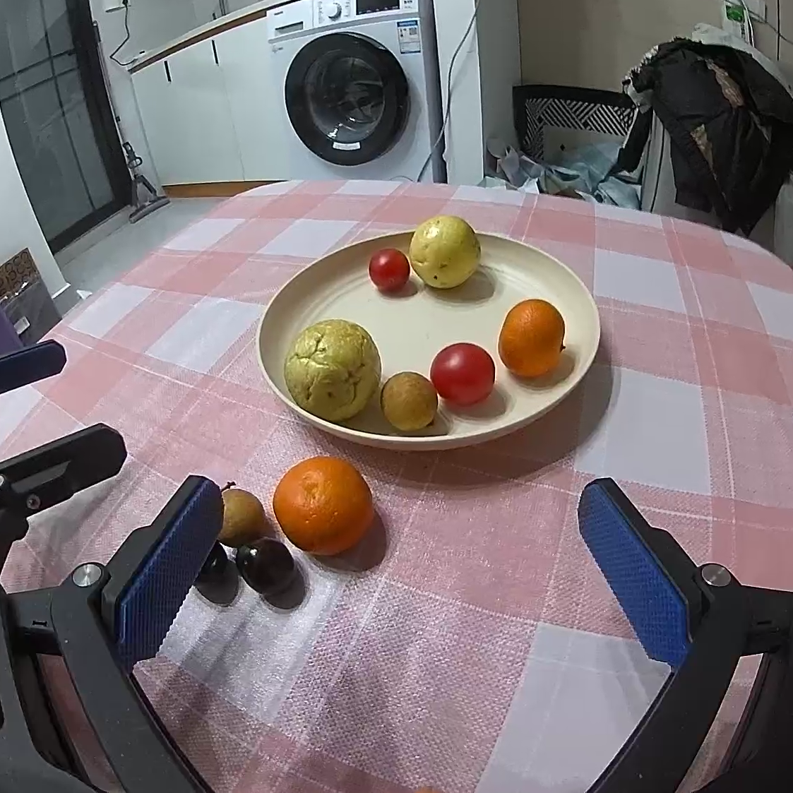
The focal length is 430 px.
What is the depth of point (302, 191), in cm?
50.3
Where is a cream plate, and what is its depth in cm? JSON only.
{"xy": [414, 323], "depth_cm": 26.9}
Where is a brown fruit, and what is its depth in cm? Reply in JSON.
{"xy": [245, 523], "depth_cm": 15.7}
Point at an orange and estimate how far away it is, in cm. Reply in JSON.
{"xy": [323, 501], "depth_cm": 15.2}
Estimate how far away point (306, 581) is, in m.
0.15
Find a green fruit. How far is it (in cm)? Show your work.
Position in the image: (445, 252)
Edge pixels: (412, 267), (476, 236)
Apparent size = sqrt((476 - 412)^2 + (267 - 236)^2) = 71 px
Physical size ≈ 4.6 cm
Distance = focal length * physical size / apparent size = 430 * 4.6 / 71 = 27.9 cm
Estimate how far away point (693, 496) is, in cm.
15.9
